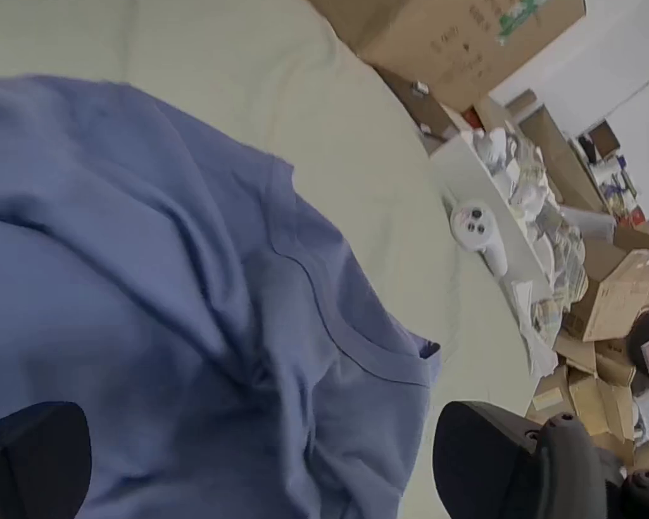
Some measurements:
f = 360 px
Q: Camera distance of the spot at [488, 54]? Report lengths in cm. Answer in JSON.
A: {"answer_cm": 70.0}
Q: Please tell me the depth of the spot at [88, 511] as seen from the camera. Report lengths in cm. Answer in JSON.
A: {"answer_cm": 10.2}
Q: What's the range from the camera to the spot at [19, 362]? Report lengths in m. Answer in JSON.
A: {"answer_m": 0.104}
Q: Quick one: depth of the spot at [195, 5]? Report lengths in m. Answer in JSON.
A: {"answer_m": 0.315}
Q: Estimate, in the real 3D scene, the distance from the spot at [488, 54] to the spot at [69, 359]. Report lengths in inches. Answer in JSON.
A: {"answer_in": 36.1}
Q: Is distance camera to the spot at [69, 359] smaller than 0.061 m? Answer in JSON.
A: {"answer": false}
